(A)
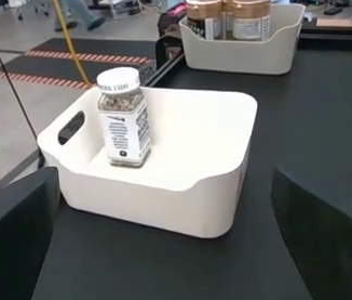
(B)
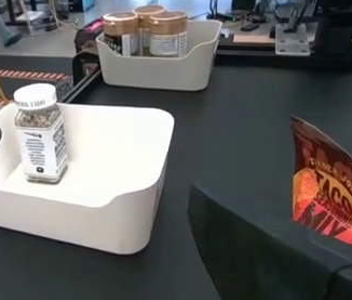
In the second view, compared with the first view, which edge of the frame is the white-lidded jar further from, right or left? right
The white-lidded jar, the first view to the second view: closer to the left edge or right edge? left edge
